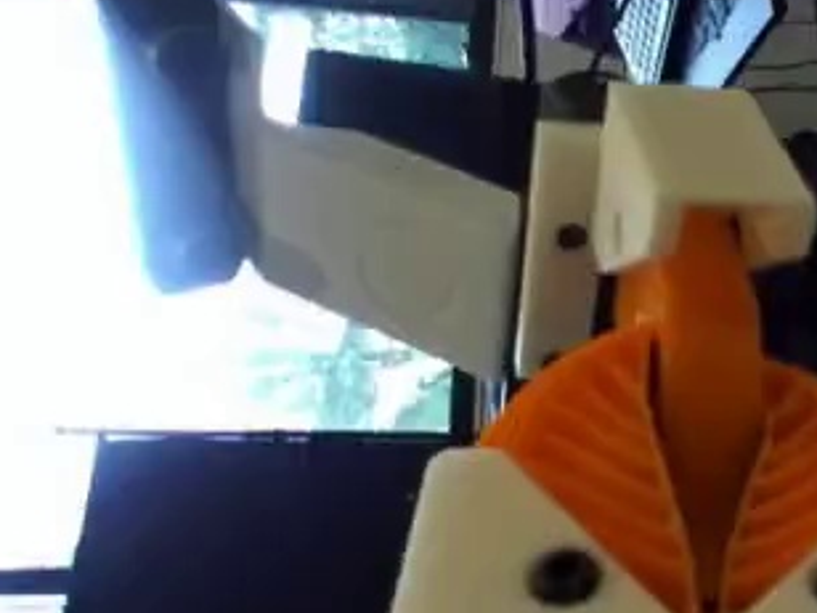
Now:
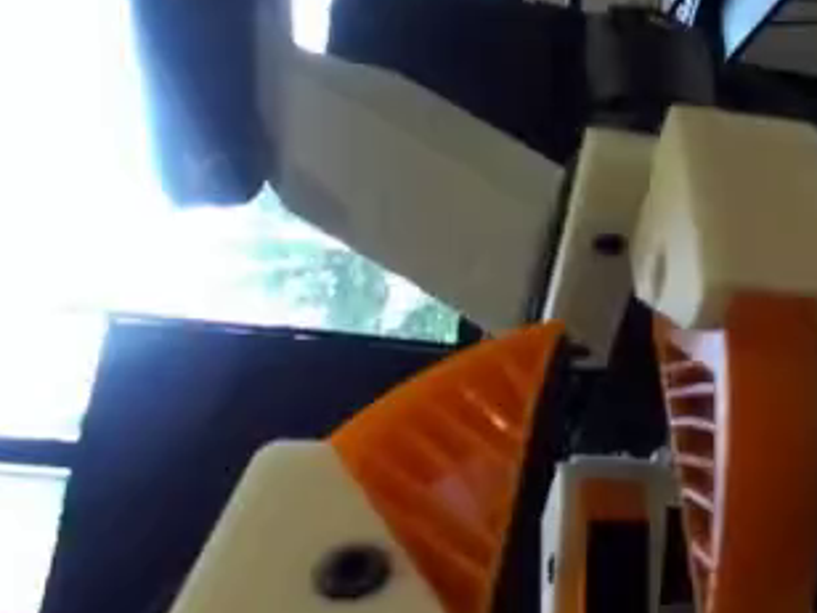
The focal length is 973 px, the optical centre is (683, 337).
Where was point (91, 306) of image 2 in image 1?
[78, 426]
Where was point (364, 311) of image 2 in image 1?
[355, 411]
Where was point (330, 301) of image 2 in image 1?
[320, 403]
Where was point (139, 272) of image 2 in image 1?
[128, 388]
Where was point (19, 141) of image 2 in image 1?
[4, 270]
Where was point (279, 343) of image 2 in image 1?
[272, 447]
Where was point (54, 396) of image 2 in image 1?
[48, 521]
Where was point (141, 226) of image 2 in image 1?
[129, 343]
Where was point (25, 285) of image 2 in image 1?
[15, 411]
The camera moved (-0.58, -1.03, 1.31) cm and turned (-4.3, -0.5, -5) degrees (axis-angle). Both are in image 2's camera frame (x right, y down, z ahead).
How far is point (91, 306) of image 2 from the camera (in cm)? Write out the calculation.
Same point in image 1: (78, 426)
Lens distortion: small
With the camera's turn undone = (78, 426) rotated by (4.3, 0.5, 5) degrees = (89, 300)
Shift in y = 300 − 306 = -6 px, too small to triangulate
Depth ≈ 238.7 cm
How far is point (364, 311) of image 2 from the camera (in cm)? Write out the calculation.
Same point in image 1: (355, 411)
Lens distortion: small
With the camera's turn undone = (355, 411) rotated by (4.3, 0.5, 5) degrees = (363, 309)
Shift in y = 309 − 311 = -2 px, too small to triangulate
Depth ≈ 260.3 cm
